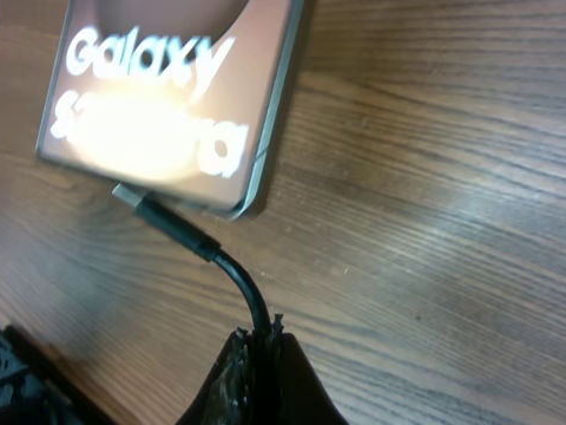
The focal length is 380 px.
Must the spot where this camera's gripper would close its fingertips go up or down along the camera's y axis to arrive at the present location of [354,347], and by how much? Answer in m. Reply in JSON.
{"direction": "down", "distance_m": 0.060}

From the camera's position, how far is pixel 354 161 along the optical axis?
0.277m

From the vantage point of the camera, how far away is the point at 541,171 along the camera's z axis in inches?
8.84

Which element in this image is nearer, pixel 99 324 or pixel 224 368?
pixel 224 368

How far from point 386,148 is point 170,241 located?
209mm

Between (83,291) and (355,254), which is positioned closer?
(355,254)

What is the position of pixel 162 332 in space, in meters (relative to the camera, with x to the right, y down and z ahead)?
(-0.113, 0.112, 0.354)

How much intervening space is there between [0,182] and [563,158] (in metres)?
0.622

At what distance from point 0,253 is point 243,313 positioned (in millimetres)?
400

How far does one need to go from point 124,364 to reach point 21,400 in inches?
4.08

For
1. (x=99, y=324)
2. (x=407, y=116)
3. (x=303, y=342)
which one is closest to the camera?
(x=407, y=116)

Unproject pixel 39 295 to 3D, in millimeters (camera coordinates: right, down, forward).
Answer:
(-296, 101, 454)

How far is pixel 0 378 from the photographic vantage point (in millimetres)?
412

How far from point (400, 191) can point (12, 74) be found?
1.801 feet

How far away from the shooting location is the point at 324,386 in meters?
0.277

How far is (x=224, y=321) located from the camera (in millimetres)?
321

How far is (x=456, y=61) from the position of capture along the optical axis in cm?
24.9

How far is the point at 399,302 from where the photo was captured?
257 mm

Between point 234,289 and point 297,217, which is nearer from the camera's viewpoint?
point 297,217

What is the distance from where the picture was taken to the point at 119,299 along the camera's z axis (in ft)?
1.265

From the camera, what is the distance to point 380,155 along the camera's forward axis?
0.882 ft

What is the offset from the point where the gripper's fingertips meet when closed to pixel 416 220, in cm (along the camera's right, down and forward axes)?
(9.1, -2.9, 16.0)

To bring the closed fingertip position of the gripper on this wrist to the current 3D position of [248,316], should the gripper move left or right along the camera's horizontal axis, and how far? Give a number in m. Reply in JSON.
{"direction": "left", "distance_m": 0.026}

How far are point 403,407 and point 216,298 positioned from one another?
6.49 inches

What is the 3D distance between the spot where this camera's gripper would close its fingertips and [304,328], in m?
0.200

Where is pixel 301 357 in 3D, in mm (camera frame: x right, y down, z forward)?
(4, 30, 79)

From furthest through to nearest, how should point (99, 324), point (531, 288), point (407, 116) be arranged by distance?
point (99, 324) > point (407, 116) > point (531, 288)
